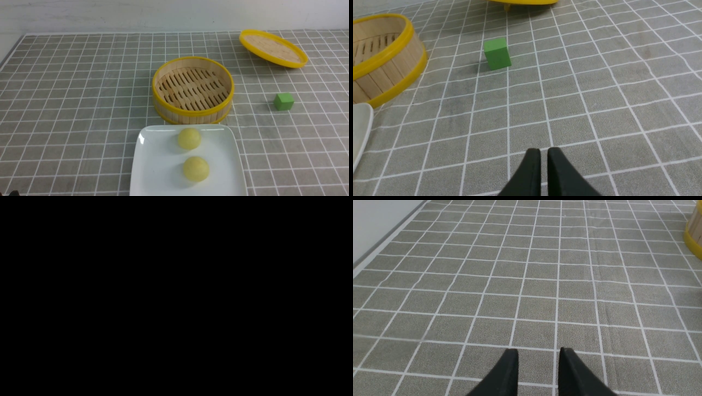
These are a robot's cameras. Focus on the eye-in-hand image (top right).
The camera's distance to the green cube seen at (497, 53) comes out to 0.381 metres.
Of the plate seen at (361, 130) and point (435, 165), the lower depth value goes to point (435, 165).
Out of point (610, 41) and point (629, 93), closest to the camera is point (629, 93).
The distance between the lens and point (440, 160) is 0.283 metres.
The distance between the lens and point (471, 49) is 0.464 metres.
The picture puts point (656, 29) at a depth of 0.404 metres.
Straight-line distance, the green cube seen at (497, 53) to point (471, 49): 0.105 metres.
